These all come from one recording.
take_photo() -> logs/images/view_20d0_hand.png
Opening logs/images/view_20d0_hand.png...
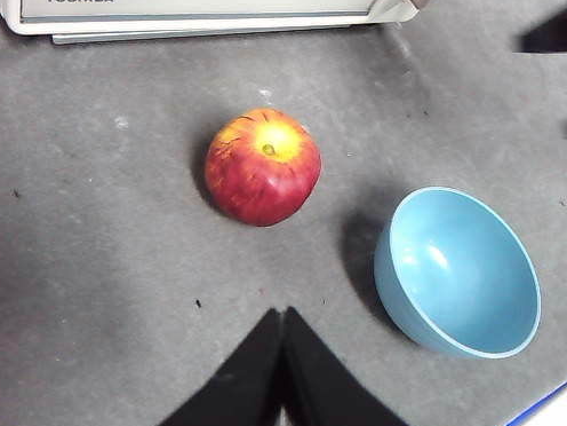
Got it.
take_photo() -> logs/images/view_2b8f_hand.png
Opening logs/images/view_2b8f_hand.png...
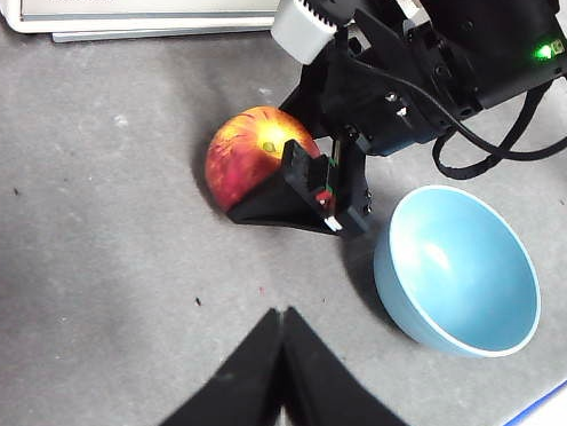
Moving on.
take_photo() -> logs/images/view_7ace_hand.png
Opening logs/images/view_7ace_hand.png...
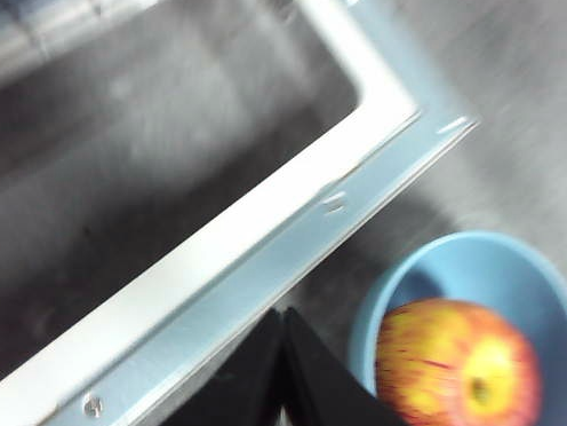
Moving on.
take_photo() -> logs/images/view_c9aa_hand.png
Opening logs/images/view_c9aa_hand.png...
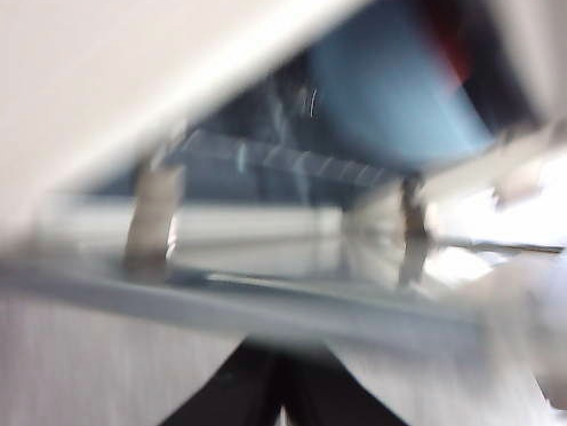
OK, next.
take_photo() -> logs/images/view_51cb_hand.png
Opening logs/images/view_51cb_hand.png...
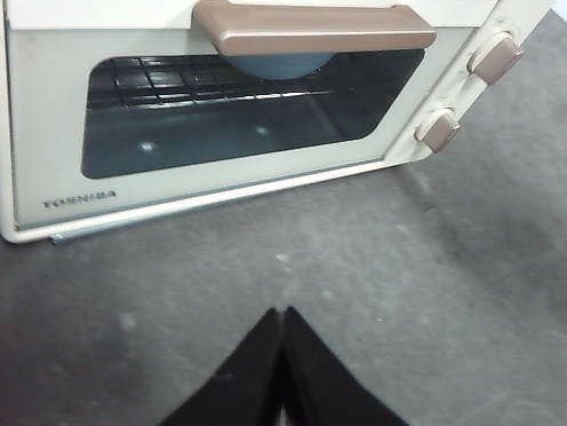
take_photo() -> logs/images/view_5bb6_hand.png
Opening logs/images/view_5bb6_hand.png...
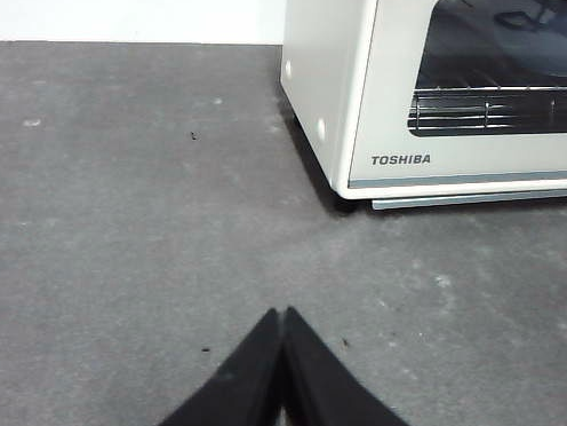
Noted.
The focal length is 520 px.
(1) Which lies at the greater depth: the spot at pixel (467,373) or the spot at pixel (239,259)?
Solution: The spot at pixel (239,259)
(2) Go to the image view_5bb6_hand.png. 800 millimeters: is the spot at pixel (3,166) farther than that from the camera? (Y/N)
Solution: N
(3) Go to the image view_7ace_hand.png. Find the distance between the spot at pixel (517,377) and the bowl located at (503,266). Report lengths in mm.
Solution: 55 millimeters
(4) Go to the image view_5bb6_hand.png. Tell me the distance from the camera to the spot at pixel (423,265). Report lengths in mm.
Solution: 338 millimeters
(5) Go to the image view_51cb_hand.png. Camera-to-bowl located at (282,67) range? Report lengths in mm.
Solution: 291 millimeters
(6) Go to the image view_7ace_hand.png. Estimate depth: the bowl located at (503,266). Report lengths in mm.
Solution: 261 millimeters
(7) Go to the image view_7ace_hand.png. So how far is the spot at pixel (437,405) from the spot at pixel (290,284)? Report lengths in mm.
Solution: 79 millimeters
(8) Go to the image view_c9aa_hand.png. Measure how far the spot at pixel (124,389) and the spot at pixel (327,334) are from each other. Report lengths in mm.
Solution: 160 millimeters
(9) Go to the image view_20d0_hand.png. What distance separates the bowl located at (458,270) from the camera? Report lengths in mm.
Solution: 406 millimeters
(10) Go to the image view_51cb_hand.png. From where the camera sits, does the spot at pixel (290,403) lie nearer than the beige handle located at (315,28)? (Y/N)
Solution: Y
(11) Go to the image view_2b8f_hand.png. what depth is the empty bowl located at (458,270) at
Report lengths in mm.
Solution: 406 millimeters
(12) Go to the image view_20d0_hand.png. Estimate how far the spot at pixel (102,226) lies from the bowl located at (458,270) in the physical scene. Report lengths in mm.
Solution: 264 millimeters
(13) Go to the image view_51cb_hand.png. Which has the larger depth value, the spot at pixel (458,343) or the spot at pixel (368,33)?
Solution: The spot at pixel (458,343)
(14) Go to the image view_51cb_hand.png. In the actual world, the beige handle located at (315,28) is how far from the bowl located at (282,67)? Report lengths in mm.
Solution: 52 millimeters
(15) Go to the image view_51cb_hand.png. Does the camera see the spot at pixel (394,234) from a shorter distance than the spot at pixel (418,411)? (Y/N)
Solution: N
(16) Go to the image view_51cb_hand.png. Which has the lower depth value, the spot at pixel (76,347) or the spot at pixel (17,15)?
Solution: The spot at pixel (17,15)
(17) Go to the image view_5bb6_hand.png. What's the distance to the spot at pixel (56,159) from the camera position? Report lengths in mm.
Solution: 418 millimeters
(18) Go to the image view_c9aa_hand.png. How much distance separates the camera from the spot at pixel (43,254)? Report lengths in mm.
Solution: 125 millimeters
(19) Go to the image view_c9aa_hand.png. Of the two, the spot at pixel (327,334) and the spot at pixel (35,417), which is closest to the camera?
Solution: The spot at pixel (327,334)
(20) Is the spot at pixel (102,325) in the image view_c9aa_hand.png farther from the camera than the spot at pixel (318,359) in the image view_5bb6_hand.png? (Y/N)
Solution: Y
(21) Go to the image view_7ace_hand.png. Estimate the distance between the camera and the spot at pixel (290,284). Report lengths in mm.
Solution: 222 millimeters
